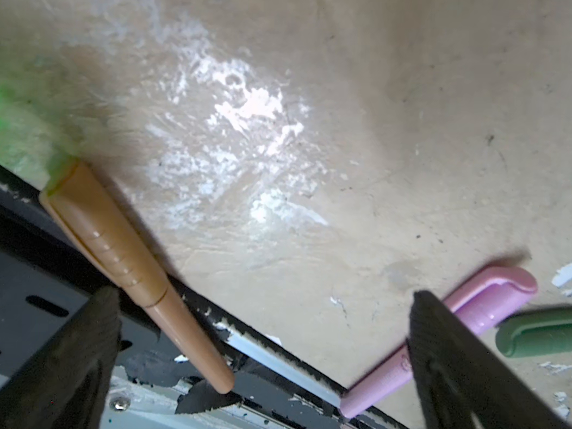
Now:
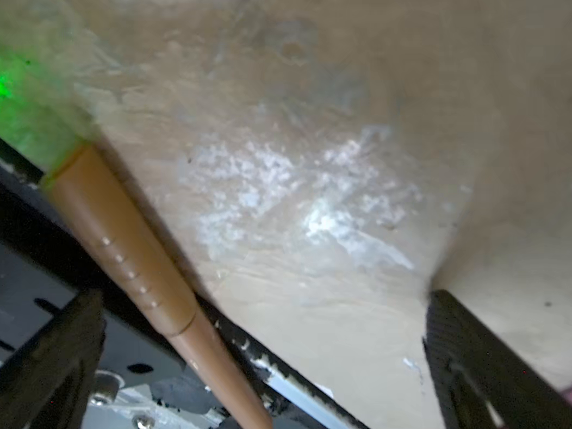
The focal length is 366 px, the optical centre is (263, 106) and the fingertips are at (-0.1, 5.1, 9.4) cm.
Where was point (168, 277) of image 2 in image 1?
[145, 259]
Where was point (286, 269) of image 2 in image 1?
[237, 239]
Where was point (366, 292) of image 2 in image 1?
[297, 248]
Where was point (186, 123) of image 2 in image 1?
[157, 136]
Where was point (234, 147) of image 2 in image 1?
[194, 150]
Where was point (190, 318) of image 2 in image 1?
[163, 291]
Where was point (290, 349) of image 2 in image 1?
[244, 307]
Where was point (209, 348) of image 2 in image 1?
[179, 316]
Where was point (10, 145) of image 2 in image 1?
[6, 168]
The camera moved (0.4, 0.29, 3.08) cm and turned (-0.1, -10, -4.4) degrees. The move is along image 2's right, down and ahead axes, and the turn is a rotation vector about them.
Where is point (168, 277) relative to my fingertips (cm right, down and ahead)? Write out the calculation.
Same point in image 1: (145, 259)
Lens distortion: small
Without the rotation = (145, 259) rotated by (0.1, 10, 4.4) degrees = (202, 245)
Disparity in x = 202 - 168 = 34 px
Pixels from centre = 202 - 263 = -61 px
Depth = (focal length · move right - pixels from centre · move ahead) / disparity = (366 · 0.4 - (-61) · 3.08) / 34 = (146.4 - (-187.88)) / 34 = 334.28 / 34 = 9.8 cm
Right of the camera ≈ -2.5 cm
Down from the camera ≈ 4.3 cm
Offset = (right, down, depth) - fingertips = (-2.5, 4.3, 9.8) - (-0.1, 5.1, 9.4) = (-2.4, -0.8, 0.4) cm
Between the fingers? maybe
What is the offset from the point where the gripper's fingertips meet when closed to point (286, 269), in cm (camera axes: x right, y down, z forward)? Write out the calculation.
Same point in image 1: (237, 239)
Lens distortion: small
Without the rotation = (237, 239) rotated by (0.1, 10, 4.4) degrees = (291, 238)
Disparity in y = 238 - 269 = -31 px
Pixels from centre = 238 - 106 = 132 px
Depth = (focal length · move down - pixels from centre · move ahead) / disparity = (366 · 0.29 - 132 · 3.08) / (-31) = (106.14 - 406.56) / (-31) = -300.42 / (-31) = 9.7 cm
Right of the camera ≈ 0.6 cm
Down from the camera ≈ 4.0 cm
Offset = (right, down, depth) - fingertips = (0.6, 4.0, 9.7) - (-0.1, 5.1, 9.4) = (0.7, -1.1, 0.3) cm
Between the fingers? maybe
